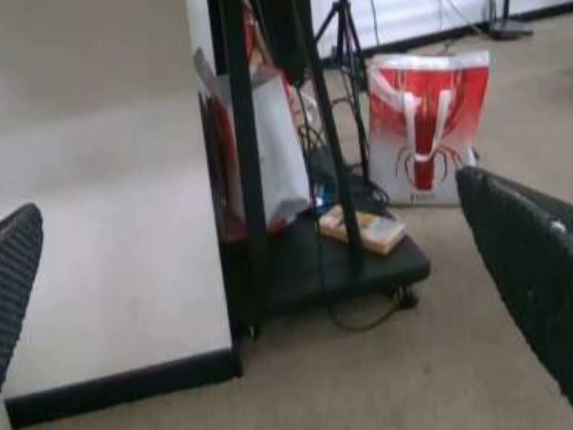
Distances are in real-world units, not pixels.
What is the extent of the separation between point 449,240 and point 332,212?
295 mm

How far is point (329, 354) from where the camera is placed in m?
1.018

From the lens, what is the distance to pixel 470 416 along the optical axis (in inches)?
34.30

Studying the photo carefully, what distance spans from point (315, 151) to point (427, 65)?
39.5 cm

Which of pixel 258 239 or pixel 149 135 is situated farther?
pixel 258 239

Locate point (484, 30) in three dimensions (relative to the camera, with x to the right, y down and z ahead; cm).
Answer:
(117.9, -83.2, 315.1)

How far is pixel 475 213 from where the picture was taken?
12.1 centimetres

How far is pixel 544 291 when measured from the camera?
0.321ft

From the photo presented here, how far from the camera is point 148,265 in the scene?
892mm

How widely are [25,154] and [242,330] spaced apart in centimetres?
52.2

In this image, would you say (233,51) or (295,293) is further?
(295,293)

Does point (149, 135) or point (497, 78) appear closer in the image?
point (149, 135)

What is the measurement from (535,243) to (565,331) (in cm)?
1.2

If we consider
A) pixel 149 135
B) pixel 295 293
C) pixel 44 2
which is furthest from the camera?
pixel 295 293

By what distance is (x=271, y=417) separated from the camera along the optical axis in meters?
0.902

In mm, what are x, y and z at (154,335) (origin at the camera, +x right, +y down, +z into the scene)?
(-246, 171, 934)

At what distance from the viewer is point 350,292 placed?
1.059 metres

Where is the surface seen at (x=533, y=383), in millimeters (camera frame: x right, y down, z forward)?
(402, 205, 916)

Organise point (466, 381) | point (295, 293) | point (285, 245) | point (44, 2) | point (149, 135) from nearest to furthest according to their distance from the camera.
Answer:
1. point (44, 2)
2. point (149, 135)
3. point (466, 381)
4. point (295, 293)
5. point (285, 245)

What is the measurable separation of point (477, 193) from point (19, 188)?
84.1 cm

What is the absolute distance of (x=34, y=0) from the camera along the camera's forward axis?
721mm

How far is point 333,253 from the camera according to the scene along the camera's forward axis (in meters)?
1.155

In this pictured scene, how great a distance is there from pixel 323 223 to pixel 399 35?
211.9 cm
